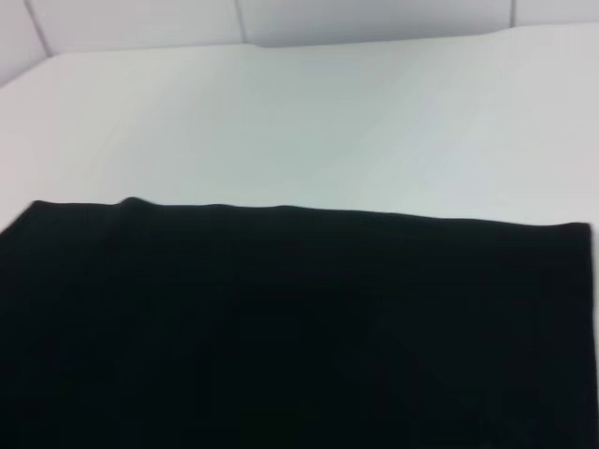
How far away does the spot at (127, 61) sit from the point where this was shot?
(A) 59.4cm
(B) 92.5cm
B
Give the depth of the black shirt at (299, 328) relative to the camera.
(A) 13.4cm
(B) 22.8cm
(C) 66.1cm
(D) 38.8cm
D
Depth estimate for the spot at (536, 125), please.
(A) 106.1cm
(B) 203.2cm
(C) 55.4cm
C
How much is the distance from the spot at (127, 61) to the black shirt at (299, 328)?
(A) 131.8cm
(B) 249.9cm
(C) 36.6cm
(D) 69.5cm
D
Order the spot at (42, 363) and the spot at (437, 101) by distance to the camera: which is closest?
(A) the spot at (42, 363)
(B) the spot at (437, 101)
A
